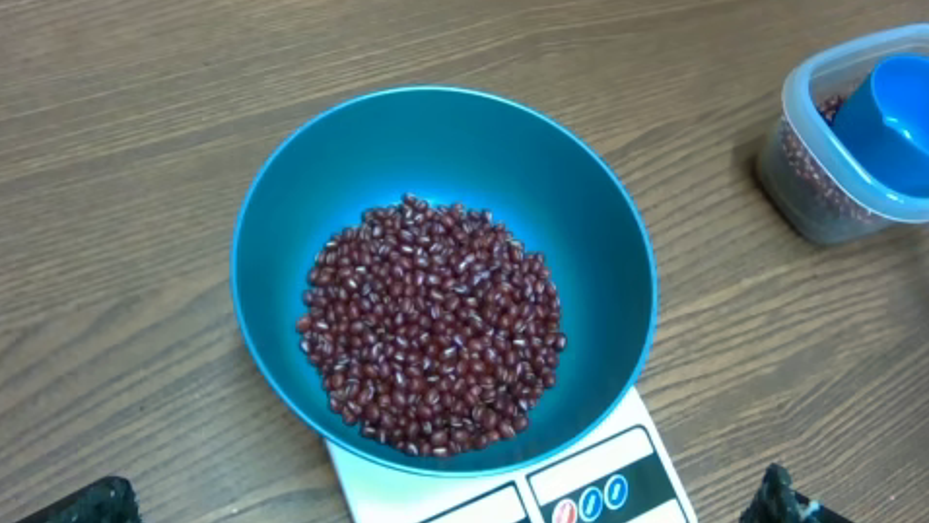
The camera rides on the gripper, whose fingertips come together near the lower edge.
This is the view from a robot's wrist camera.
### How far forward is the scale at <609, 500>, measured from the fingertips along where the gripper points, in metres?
About 0.154 m.

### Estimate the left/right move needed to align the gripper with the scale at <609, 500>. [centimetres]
7.4 cm right.

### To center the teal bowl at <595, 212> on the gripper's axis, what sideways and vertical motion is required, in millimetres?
64 mm right, 22 mm down.

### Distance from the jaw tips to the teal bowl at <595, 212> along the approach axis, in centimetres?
About 20.1 cm.

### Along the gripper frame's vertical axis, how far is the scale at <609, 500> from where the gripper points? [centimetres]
14.9 cm down.

